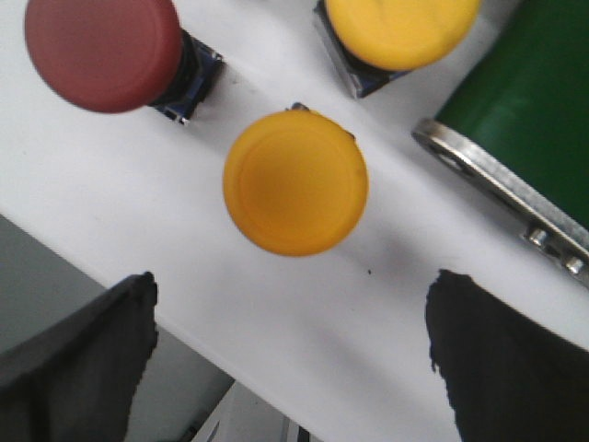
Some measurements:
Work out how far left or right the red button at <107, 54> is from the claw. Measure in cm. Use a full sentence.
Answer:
Lining my fingers up with the red button at <107, 54> takes a sideways move of 4.6 cm left.
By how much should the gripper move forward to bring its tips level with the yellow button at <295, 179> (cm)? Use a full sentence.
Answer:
Measured along the approach axis, the fingertips are short of the yellow button at <295, 179> by 1.3 cm.
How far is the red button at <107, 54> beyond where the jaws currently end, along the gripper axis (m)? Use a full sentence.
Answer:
Only counting the approach direction, the red button at <107, 54> is forward of the fingertip plane by 0.022 m.
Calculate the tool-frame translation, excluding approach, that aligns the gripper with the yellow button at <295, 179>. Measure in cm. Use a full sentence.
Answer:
To center the yellow button at <295, 179> on the tool axis, the gripper moves 0.1 cm right and 3.7 cm up.
